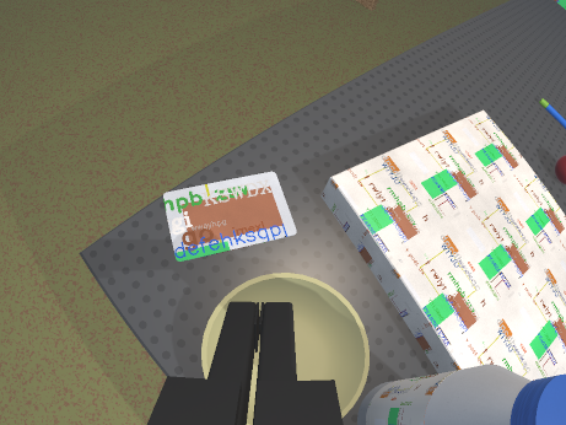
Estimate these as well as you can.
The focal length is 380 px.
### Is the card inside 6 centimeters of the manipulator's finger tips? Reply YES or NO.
NO

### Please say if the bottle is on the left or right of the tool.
Right

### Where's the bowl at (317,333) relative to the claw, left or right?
Right

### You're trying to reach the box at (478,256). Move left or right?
Right

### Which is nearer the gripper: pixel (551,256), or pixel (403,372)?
Pixel (403,372)

